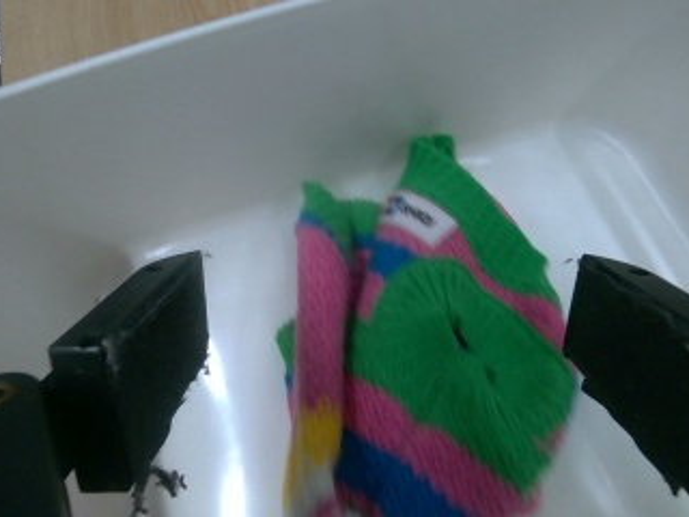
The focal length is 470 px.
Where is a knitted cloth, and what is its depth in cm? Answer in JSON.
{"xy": [448, 378], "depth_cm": 13.6}
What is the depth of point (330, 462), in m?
0.119
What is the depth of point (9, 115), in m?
0.140
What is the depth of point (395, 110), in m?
0.189
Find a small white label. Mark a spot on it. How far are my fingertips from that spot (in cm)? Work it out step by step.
Where the fingertips would meet: at (376, 285), depth: about 11.2 cm
Small white label: at (412, 212), depth: about 17.0 cm
Forward = object depth - fingertip depth = 17.0 - 11.2 = 5.8 cm
Right of the fingertips: about 1.8 cm
Down from the fingertips: about -2.3 cm
Total distance = sqrt(forward^2 + right^2 + down^2) = sqrt(5.8^2 + 1.8^2 + (-2.3)^2) = 6.5 cm
